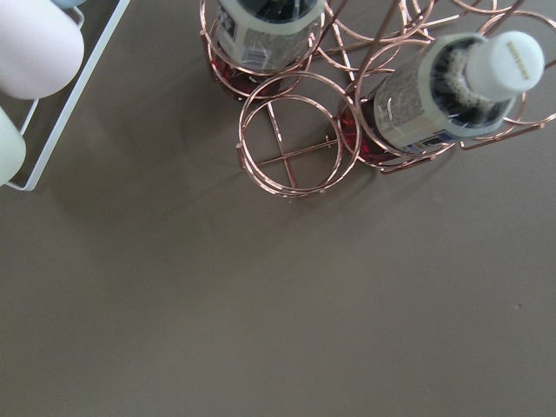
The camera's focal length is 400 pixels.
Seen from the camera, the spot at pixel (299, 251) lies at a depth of three hundred ninety-seven millimetres.
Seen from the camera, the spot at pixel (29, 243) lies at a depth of three hundred seventy-three millimetres.
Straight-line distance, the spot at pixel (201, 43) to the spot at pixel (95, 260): two hundred thirty-two millimetres.
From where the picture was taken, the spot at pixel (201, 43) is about three hundred ninety-six millimetres away.
